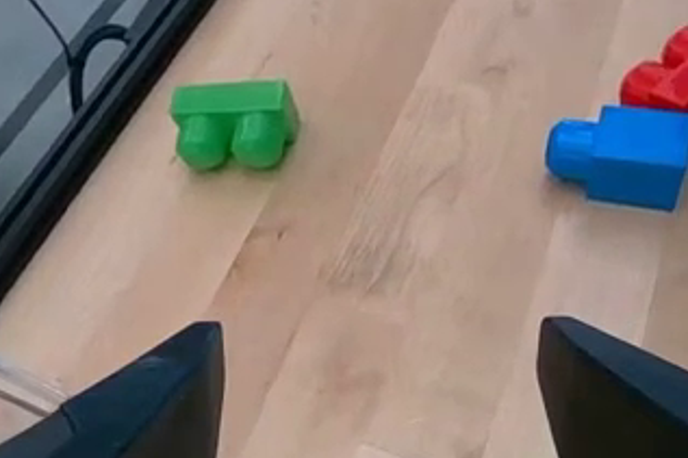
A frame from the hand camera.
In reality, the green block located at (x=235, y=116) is 4 cm wide.
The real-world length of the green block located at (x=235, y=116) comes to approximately 6 cm.
